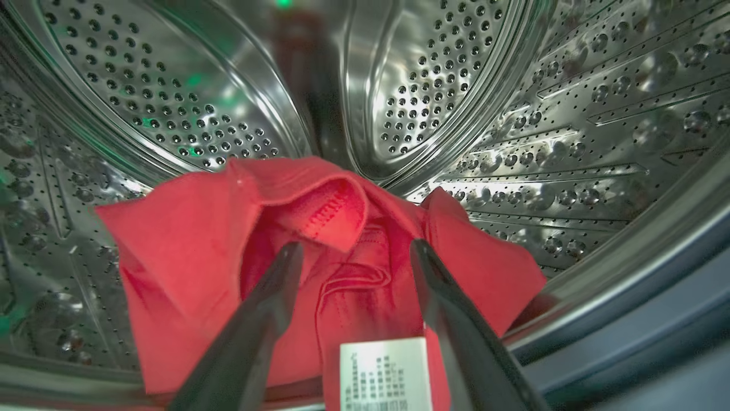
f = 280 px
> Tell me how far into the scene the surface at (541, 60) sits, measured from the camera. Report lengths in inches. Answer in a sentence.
Along the camera's viewing axis, the surface at (541, 60) is 11.5 in out.
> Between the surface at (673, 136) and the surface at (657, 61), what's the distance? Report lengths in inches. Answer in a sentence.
Taking depth into account, the surface at (673, 136) and the surface at (657, 61) are 2.6 in apart.
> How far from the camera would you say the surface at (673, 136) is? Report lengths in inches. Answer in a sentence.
The surface at (673, 136) is at a depth of 7.7 in.
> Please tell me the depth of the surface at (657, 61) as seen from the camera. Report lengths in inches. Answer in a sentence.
The range from the camera to the surface at (657, 61) is 8.2 in.
